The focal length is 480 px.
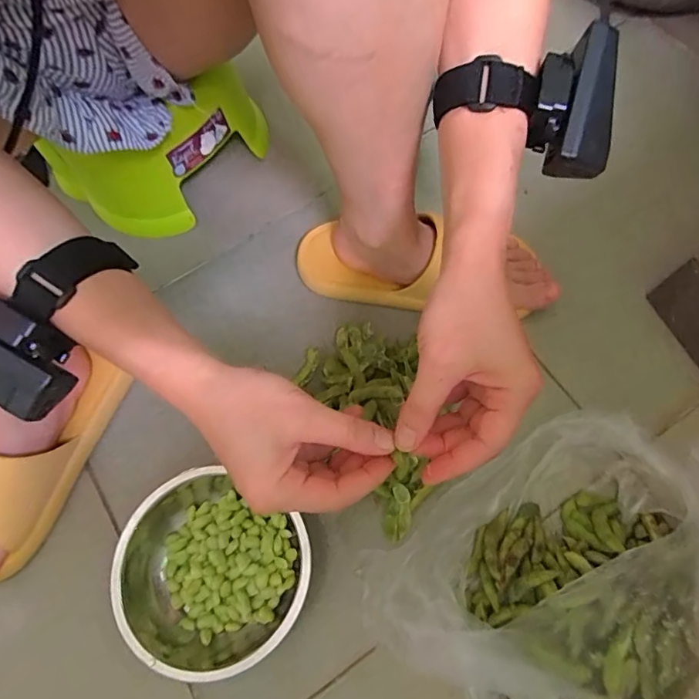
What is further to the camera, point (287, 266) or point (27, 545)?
point (287, 266)

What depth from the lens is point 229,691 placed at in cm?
37.7

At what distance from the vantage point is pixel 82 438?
1.495 feet

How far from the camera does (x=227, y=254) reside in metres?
0.54

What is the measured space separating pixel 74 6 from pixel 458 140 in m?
0.26

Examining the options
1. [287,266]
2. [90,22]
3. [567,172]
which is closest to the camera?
[567,172]

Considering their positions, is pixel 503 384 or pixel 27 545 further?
pixel 27 545

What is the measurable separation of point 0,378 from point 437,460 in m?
0.23

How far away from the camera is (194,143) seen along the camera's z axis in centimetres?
49.6

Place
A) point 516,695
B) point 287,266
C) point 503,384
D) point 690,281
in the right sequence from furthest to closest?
point 287,266 > point 690,281 > point 516,695 > point 503,384

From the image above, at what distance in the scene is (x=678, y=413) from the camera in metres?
0.43

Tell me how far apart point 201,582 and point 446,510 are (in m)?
0.21

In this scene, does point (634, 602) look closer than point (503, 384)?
No

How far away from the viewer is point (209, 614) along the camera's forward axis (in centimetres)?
39.7

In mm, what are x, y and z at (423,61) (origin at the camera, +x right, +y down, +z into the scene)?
(40, -153, 264)

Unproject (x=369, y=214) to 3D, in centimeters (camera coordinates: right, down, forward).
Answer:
(1.8, -10.6, 38.9)

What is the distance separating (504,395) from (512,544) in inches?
7.67

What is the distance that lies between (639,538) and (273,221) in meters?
0.47

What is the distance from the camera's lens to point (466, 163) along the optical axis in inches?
10.42

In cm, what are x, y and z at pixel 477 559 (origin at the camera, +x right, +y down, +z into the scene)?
(10.7, 17.6, 38.6)

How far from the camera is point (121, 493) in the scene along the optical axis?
1.490ft

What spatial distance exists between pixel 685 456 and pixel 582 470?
0.08 metres

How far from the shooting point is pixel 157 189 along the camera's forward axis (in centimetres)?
51.0
